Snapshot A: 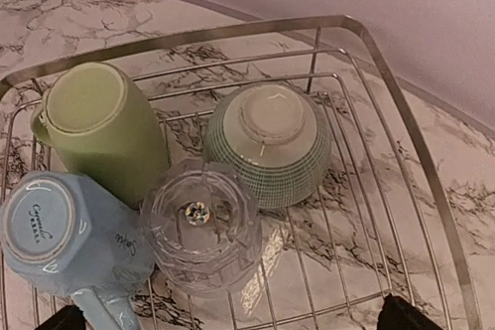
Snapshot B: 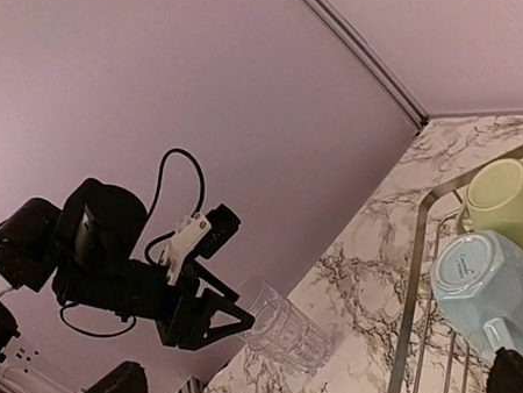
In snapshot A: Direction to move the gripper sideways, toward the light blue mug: left.
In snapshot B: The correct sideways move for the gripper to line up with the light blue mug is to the right.
